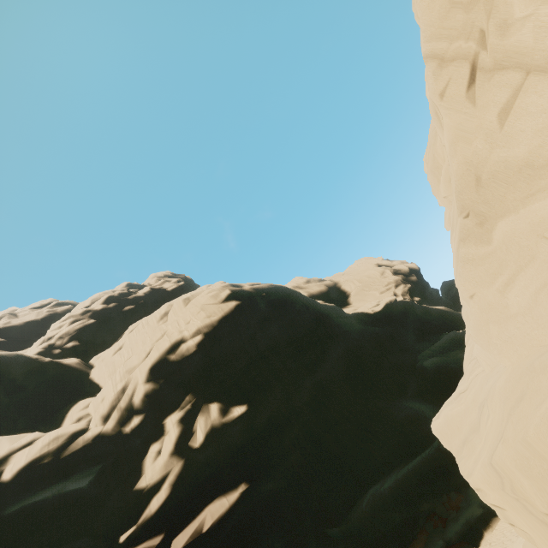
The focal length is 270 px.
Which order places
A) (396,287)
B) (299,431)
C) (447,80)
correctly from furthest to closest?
(396,287) → (299,431) → (447,80)

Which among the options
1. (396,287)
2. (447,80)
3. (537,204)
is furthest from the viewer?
(396,287)

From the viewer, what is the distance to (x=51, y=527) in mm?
21969

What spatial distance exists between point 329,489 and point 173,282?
52.1 metres

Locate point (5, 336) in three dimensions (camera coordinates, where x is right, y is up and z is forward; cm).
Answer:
(-5296, -1242, 5406)

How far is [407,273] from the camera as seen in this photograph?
245ft

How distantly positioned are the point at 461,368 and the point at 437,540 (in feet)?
60.6

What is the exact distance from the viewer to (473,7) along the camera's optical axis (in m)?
9.82

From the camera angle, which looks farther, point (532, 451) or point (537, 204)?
point (537, 204)

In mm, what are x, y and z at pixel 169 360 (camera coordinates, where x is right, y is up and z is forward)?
(-11466, -9407, 29953)

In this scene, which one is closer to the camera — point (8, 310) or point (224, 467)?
point (224, 467)

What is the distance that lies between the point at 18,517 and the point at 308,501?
79.0ft

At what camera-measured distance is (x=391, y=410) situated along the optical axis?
32.2 m

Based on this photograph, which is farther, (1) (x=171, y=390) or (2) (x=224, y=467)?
(1) (x=171, y=390)

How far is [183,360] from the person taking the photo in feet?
98.5

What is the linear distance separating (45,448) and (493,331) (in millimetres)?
35288

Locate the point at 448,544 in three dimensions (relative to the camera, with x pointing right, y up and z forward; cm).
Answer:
(1395, -2163, 2194)

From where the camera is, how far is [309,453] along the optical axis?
88.8 ft

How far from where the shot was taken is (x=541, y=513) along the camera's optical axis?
771 cm

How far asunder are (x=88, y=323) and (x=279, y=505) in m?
41.0

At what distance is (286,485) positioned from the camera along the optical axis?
83.6 feet

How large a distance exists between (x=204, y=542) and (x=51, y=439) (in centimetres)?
1744

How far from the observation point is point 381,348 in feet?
145
